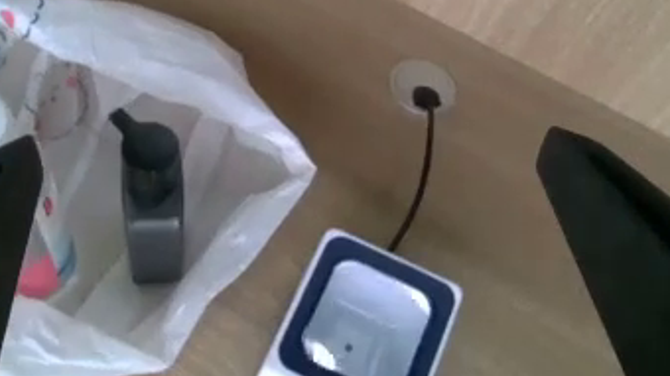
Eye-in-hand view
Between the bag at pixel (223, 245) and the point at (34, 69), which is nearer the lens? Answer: The bag at pixel (223, 245)
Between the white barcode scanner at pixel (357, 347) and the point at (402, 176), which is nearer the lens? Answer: The white barcode scanner at pixel (357, 347)
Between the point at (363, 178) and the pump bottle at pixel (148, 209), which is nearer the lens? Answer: The pump bottle at pixel (148, 209)
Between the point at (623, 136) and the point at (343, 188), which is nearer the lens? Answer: The point at (343, 188)
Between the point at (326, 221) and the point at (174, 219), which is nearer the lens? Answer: The point at (174, 219)
